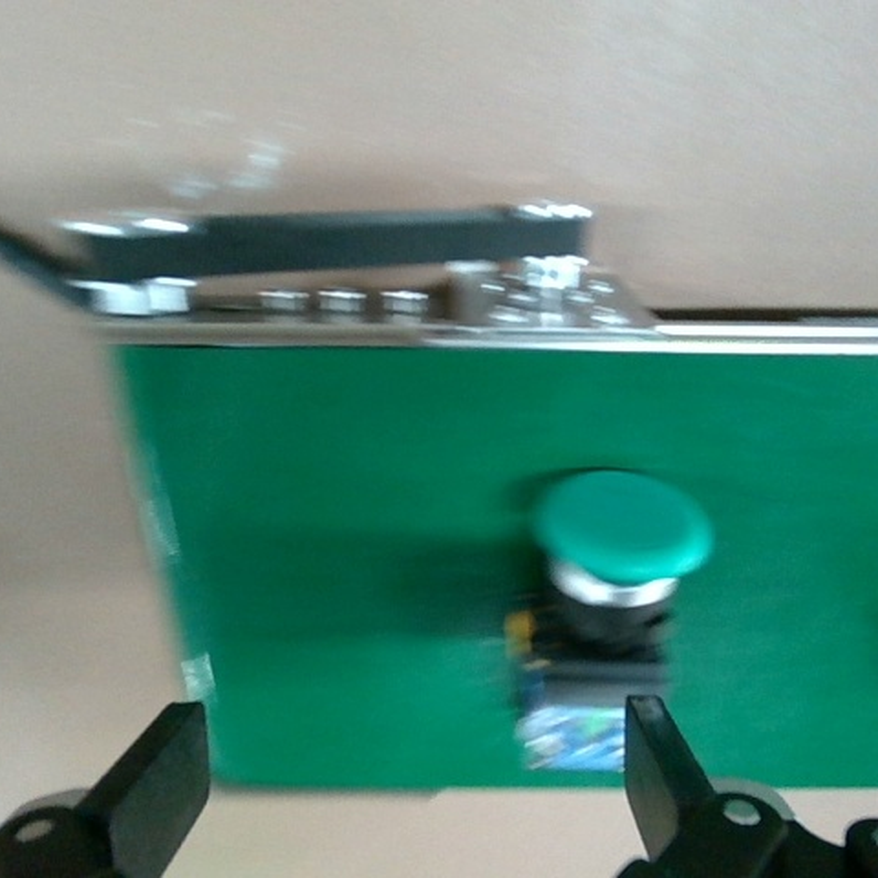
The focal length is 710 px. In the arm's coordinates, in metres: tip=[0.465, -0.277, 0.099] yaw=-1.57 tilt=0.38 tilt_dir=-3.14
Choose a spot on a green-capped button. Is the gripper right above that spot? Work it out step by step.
Green-capped button: at (613, 551)
Going straight down, the gripper lands at: (426, 610)
Gap right in the picture: about 0.047 m
Gap up in the picture: about 0.031 m
Picture right, in the arm's axes = (cos(yaw), sin(yaw)) = (cos(-1.57), sin(-1.57)) = (0.001, -1.000)
Picture up, in the arm's axes = (-sin(yaw), cos(yaw)) = (1.000, 0.001)
Move = gap right * picture right + gap up * picture up = 0.047 * (0.001, -1.000) + 0.031 * (1.000, 0.001) = (0.031, -0.047) m
New position = tip + move = (0.465, -0.277) + (0.031, -0.047) = (0.496, -0.324) m
Length of the move = sqrt(0.031^2 + (-0.047)^2) = 0.056 m
Lined up (within 0.02 m)? 0.056 >= 0.02, so no
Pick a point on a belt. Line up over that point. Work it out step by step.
Belt: at (350, 240)
Going straight down, the gripper lands at: (426, 610)
Gap right in the picture: about -0.015 m
Gap up in the picture: about 0.097 m
Picture right, in the arm's axes = (cos(yaw), sin(yaw)) = (cos(-1.57), sin(-1.57)) = (0.001, -1.000)
Picture up, in the arm's axes = (-sin(yaw), cos(yaw)) = (1.000, 0.001)
Move = gap right * picture right + gap up * picture up = -0.015 * (0.001, -1.000) + 0.097 * (1.000, 0.001) = (0.097, 0.015) m
New position = tip + move = (0.465, -0.277) + (0.097, 0.015) = (0.562, -0.262) m
Length of the move = sqrt(0.097^2 + 0.015^2) = 0.098 m
Lined up to begin with (within 0.02 m)? 0.098 >= 0.02, so no
